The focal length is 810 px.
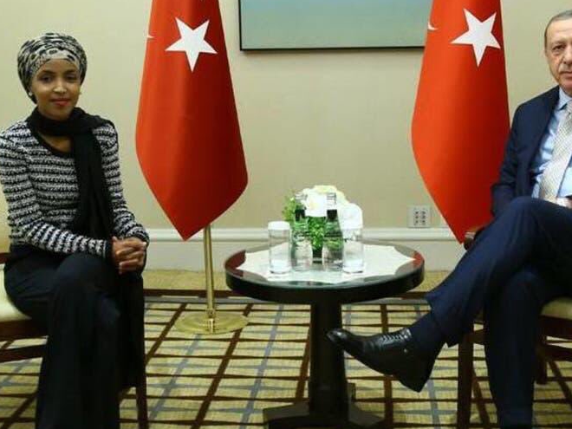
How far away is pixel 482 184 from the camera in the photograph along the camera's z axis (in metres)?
3.32

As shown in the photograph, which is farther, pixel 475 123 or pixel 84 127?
pixel 475 123

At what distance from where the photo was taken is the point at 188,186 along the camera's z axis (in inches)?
134

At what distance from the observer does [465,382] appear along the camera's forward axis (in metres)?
2.36

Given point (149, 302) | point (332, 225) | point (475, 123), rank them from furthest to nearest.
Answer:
point (149, 302)
point (475, 123)
point (332, 225)

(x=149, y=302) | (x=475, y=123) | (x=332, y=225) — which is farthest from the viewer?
(x=149, y=302)

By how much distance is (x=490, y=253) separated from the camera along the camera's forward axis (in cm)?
212

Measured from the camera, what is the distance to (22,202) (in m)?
2.33

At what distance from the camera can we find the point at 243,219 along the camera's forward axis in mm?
4422

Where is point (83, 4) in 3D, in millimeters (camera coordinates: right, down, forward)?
(-1064, -1105, 4296)

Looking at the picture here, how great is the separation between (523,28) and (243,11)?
1.45m

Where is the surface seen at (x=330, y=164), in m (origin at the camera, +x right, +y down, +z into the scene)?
(0.24, -0.27, 4.33)

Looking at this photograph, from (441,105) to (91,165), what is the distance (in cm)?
154

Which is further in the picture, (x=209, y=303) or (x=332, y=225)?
(x=209, y=303)

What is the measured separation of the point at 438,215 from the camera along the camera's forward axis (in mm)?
4326

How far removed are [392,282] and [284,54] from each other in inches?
91.5

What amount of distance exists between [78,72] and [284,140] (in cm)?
201

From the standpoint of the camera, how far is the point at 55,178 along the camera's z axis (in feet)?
7.79

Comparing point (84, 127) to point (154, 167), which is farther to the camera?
point (154, 167)

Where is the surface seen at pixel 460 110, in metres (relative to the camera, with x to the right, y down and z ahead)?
(0.72, -0.43, 3.27)

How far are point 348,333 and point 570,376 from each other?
111cm

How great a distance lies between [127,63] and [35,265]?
86.9 inches

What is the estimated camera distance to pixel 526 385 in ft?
6.81
